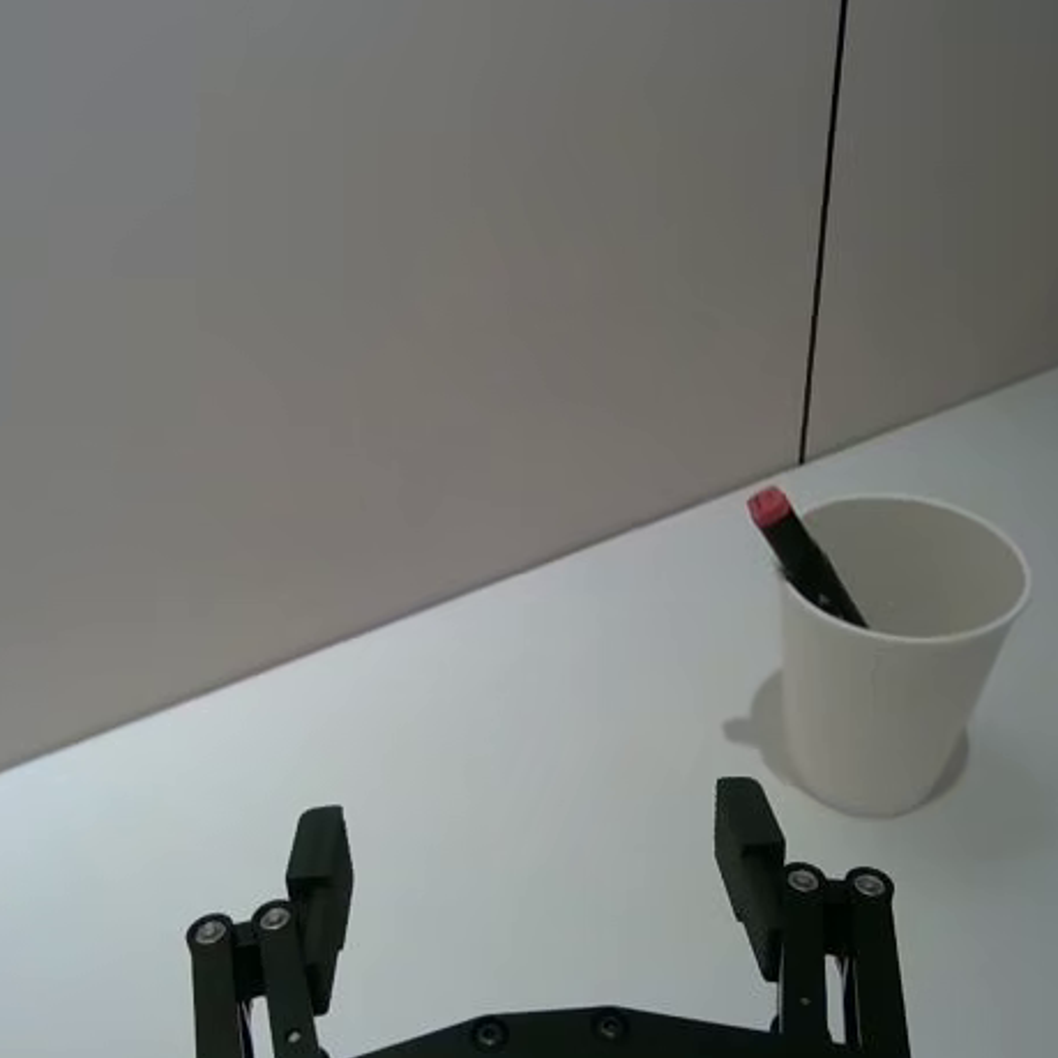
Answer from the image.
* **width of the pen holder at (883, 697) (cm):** 7.2
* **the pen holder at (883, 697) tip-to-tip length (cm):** 13.1
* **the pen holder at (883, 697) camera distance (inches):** 12.7
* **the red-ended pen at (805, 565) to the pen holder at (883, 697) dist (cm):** 5.5
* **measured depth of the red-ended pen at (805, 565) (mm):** 321
